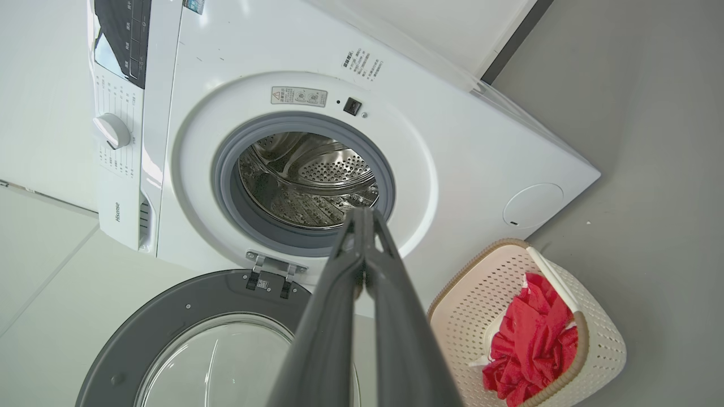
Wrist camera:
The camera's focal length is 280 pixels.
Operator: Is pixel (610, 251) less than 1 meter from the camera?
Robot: Yes.
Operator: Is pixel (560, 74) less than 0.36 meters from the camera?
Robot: No.
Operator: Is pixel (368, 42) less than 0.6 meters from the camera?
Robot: Yes.
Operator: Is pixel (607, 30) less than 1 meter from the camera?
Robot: Yes.
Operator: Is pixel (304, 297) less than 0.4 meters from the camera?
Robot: No.
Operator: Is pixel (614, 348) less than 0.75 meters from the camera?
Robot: Yes.
